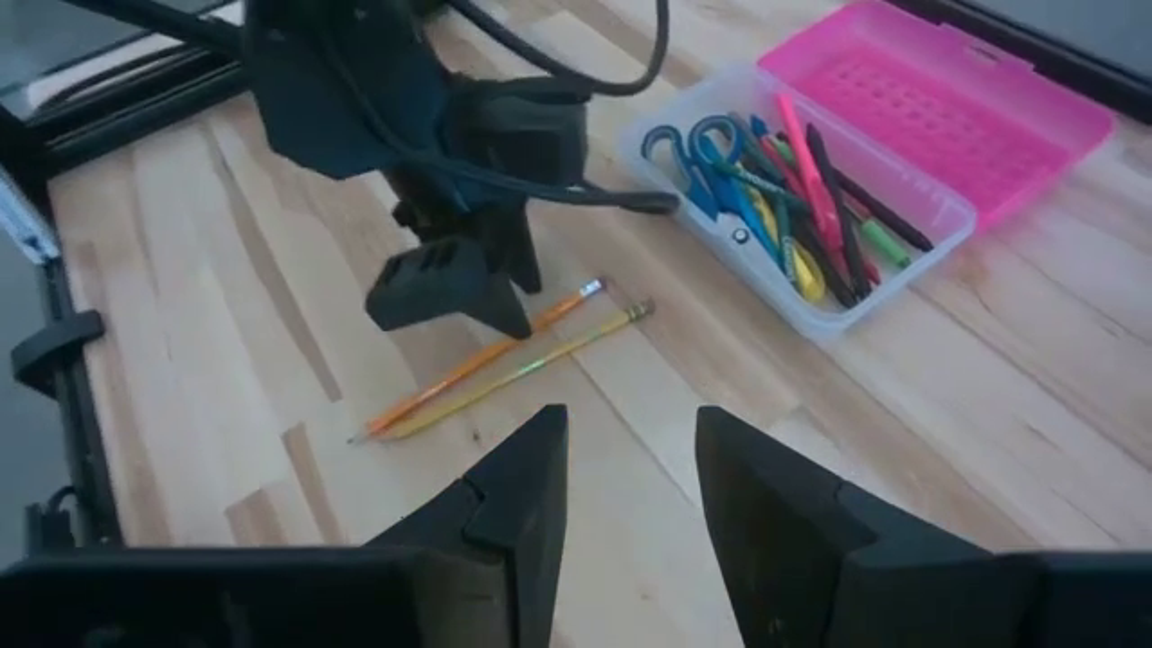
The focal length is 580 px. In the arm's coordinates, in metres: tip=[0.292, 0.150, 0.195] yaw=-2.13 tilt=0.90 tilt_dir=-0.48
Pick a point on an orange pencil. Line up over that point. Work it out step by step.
Orange pencil: at (566, 306)
Where the gripper would land: (635, 584)
Error right in the image ≈ -0.039 m
Error up in the image ≈ 0.172 m
Image right, in the arm's axes = (cos(yaw), sin(yaw)) = (cos(-2.13), sin(-2.13)) = (-0.531, -0.848)
Image up, in the arm's axes = (-sin(yaw), cos(yaw)) = (0.848, -0.531)
Move = error right * image right + error up * image up = -0.039 * (-0.531, -0.848) + 0.172 * (0.848, -0.531) = (0.167, -0.058) m
Goal = tip + move = (0.292, 0.150) + (0.167, -0.058) = (0.459, 0.092) m
Distance to move = sqrt(0.167^2 + (-0.058)^2) = 0.177 m
Lined up already (within 0.02 m)? 0.177 >= 0.02, so no
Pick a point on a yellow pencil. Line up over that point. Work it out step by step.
Yellow pencil: at (641, 308)
Where the gripper would land: (635, 584)
Error right in the image ≈ 0.011 m
Error up in the image ≈ 0.169 m
Image right, in the arm's axes = (cos(yaw), sin(yaw)) = (cos(-2.13), sin(-2.13)) = (-0.531, -0.848)
Image up, in the arm's axes = (-sin(yaw), cos(yaw)) = (0.848, -0.531)
Move = error right * image right + error up * image up = 0.011 * (-0.531, -0.848) + 0.169 * (0.848, -0.531) = (0.137, -0.099) m
Goal = tip + move = (0.292, 0.150) + (0.137, -0.099) = (0.429, 0.051) m
Distance to move = sqrt(0.137^2 + (-0.099)^2) = 0.169 m
Lined up already (within 0.02 m)? 0.169 >= 0.02, so no
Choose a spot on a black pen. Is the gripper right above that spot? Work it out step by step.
Black pen: at (854, 258)
Where the gripper would land: (635, 584)
Error right in the image ≈ 0.146 m
Error up in the image ≈ 0.187 m
Image right, in the arm's axes = (cos(yaw), sin(yaw)) = (cos(-2.13), sin(-2.13)) = (-0.531, -0.848)
Image up, in the arm's axes = (-sin(yaw), cos(yaw)) = (0.848, -0.531)
Move = error right * image right + error up * image up = 0.146 * (-0.531, -0.848) + 0.187 * (0.848, -0.531) = (0.081, -0.223) m
Goal = tip + move = (0.292, 0.150) + (0.081, -0.223) = (0.373, -0.073) m
Distance to move = sqrt(0.081^2 + (-0.223)^2) = 0.237 m
Lined up (within 0.02 m)? 0.237 >= 0.02, so no
